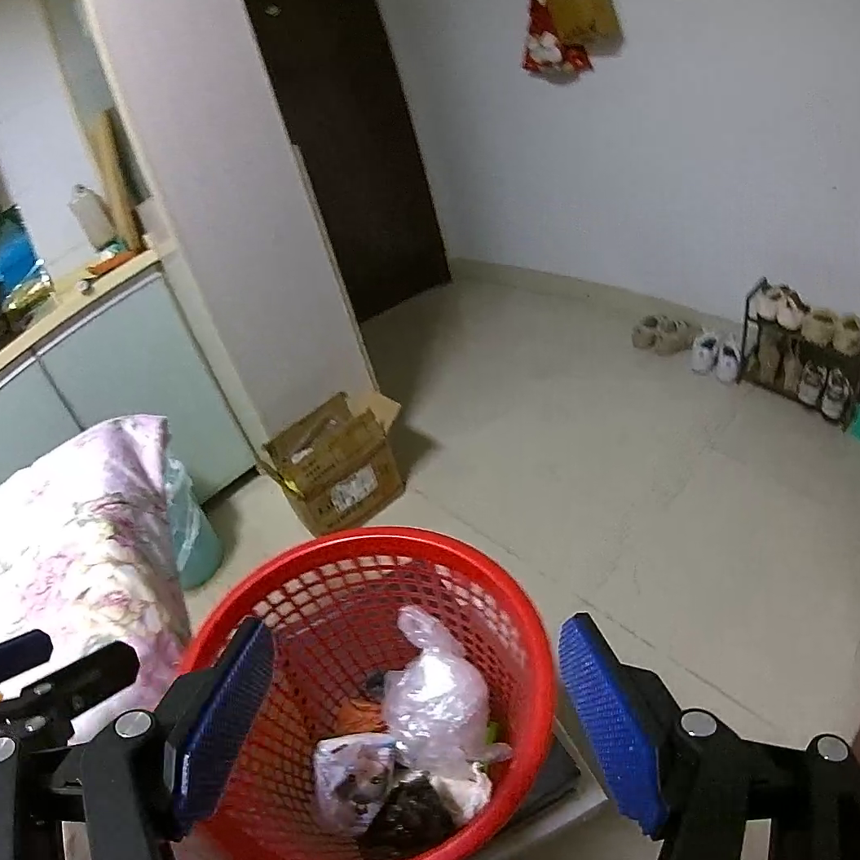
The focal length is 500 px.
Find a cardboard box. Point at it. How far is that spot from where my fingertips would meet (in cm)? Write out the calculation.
Where the fingertips would meet: at (421, 638), depth ~ 12.9 cm
Cardboard box: at (332, 466), depth ~ 114.7 cm
Forward = object depth - fingertip depth = 114.7 - 12.9 = 101.8 cm
Right of the fingertips ~ -19.5 cm
Down from the fingertips ~ -11.2 cm
Total distance = sqrt(forward**2 + right**2 + down**2) = sqrt(101.8**2 + (-19.5)**2 + (-11.2)**2) = 104.3 cm
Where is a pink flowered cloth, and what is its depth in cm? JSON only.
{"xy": [65, 550], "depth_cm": 34.6}
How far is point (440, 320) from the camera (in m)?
2.031
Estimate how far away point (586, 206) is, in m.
1.600
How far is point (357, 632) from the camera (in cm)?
34.6
